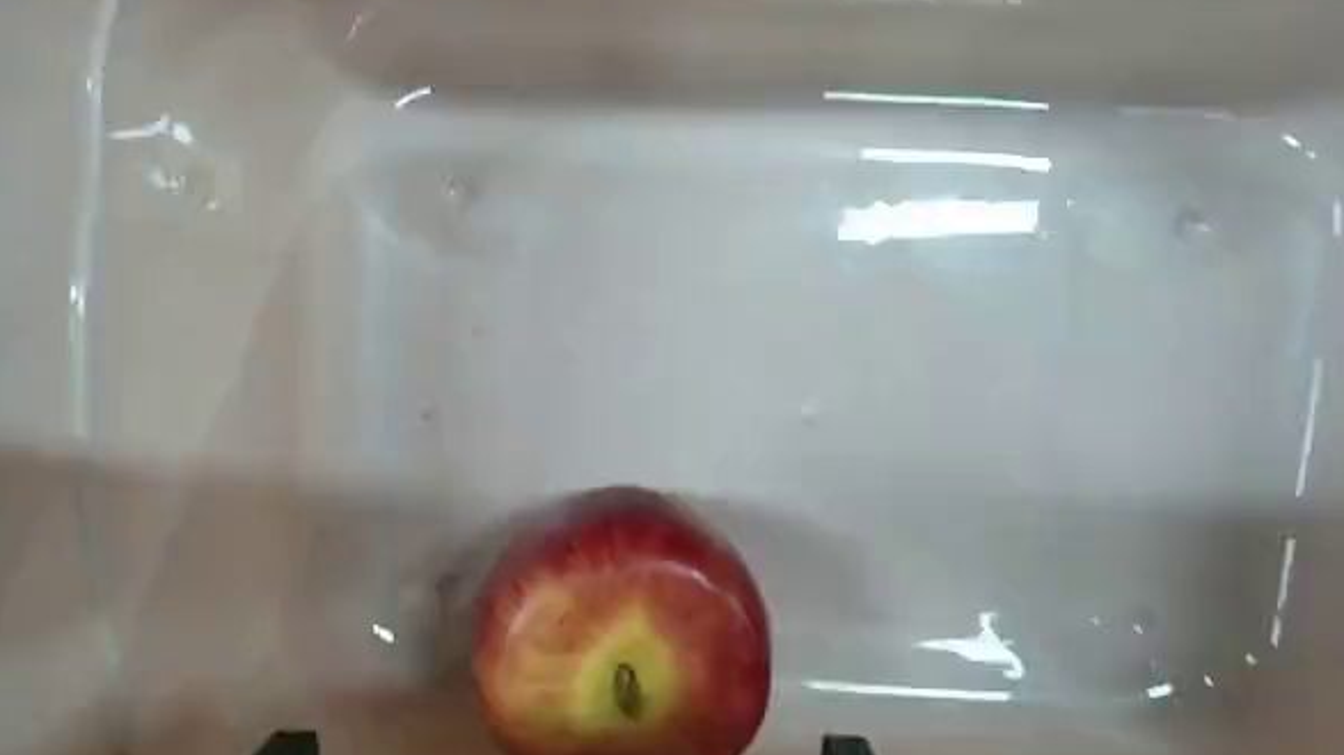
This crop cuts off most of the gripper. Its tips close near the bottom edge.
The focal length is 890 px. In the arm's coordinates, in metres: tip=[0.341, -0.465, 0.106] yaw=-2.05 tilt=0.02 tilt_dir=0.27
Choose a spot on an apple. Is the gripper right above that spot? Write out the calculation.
Apple: at (626, 646)
Spot straight below the gripper: (591, 662)
Offset right in the picture: about 0.007 m
Offset up in the picture: about 0.004 m
Picture right, in the arm's axes = (cos(yaw), sin(yaw)) = (cos(-2.05), sin(-2.05)) = (-0.461, -0.887)
Picture up, in the arm's axes = (-sin(yaw), cos(yaw)) = (0.887, -0.461)
Move = offset right * picture right + offset up * picture up = 0.007 * (-0.461, -0.887) + 0.004 * (0.887, -0.461) = (0.000, -0.008) m
New position = tip + move = (0.341, -0.465) + (0.000, -0.008) = (0.341, -0.473) m
Distance to move = sqrt(0.000^2 + (-0.008)^2) = 0.008 m
Lined up (within 0.02 m)? 0.008 < 0.02, so yes
